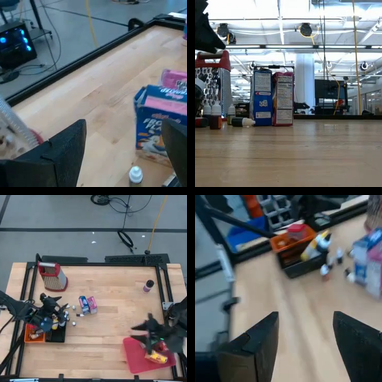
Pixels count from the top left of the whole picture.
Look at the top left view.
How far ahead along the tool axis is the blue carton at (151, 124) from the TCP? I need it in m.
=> 0.089 meters.
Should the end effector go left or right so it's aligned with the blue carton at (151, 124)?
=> Right.
